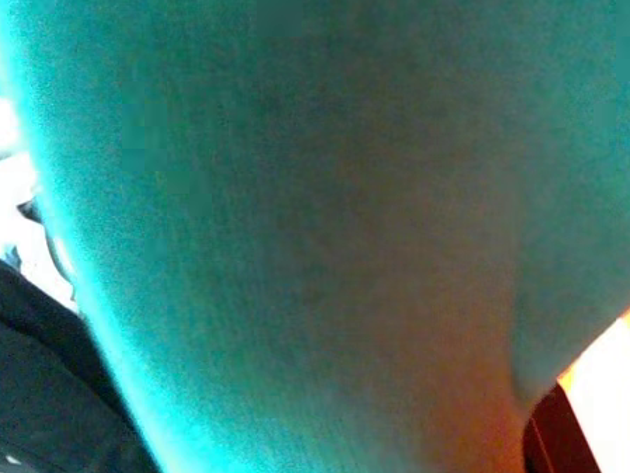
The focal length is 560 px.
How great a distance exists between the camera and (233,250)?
5.1 cm

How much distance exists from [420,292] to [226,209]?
0.065 feet

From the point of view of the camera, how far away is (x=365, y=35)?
48 millimetres

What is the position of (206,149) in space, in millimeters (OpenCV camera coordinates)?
(-9, -8, 49)

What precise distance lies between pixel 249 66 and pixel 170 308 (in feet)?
0.076

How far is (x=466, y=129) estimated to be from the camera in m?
0.051

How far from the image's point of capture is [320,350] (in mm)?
52

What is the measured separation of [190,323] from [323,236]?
1.5 cm

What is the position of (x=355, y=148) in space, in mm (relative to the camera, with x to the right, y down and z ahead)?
(4, -8, 49)

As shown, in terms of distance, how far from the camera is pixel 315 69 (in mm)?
48

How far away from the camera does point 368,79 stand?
4.9 centimetres

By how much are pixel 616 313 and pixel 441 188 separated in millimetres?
31

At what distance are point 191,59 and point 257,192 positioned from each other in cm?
1.3

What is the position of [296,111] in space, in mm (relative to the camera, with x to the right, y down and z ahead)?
(-2, -11, 49)

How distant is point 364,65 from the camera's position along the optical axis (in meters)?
0.048

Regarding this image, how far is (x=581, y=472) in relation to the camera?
6.0cm

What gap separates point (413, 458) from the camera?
0.178 ft

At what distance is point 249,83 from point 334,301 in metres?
0.021
